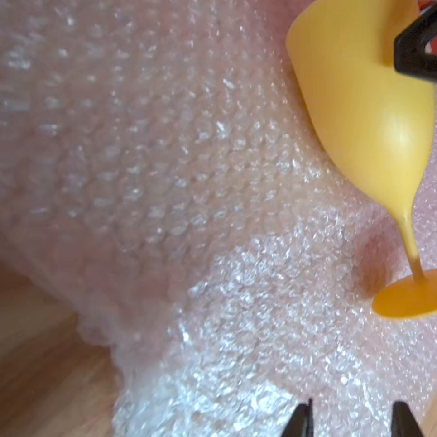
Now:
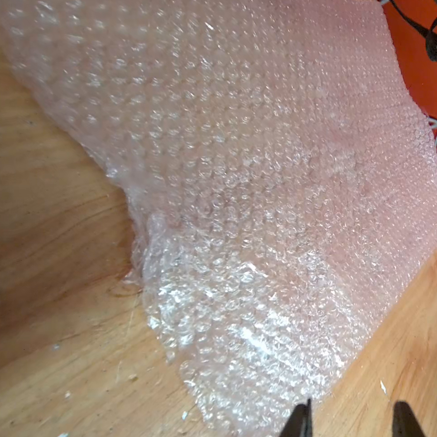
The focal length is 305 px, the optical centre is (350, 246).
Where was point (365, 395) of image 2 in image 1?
out of view
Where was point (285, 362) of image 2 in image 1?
out of view
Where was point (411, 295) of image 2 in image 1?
out of view
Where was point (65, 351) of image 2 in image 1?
out of view
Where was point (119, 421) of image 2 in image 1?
out of view
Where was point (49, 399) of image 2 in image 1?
out of view
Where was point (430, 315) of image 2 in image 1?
out of view
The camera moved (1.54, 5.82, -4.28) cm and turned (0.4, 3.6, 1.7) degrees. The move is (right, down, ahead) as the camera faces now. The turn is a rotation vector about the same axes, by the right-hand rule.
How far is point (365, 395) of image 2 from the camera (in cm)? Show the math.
Same point in image 1: out of view, so can't triangulate
Estimated depth ≈ 25.9 cm
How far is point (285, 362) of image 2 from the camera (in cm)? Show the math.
Same point in image 1: out of view, so can't triangulate
Estimated depth ≈ 20.3 cm
